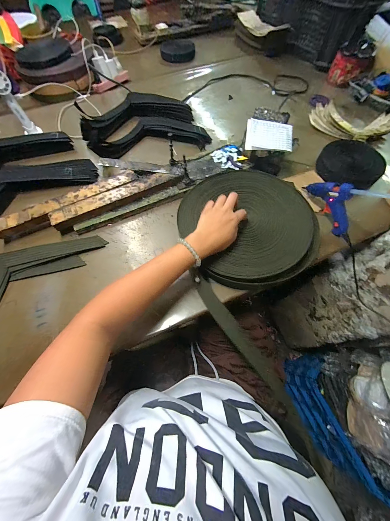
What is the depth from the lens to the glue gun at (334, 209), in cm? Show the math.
Edges: (335, 183), (336, 236)
True size parallel to the image plane ≈ 11.4 cm
Apparent size = √((336 − 335)² + (236 − 183)²) = 53 px
Focal length ≈ 200 px
Distance = focal length × true size ÷ apparent size = 200 × 11.4 ÷ 53 = 43.0 cm
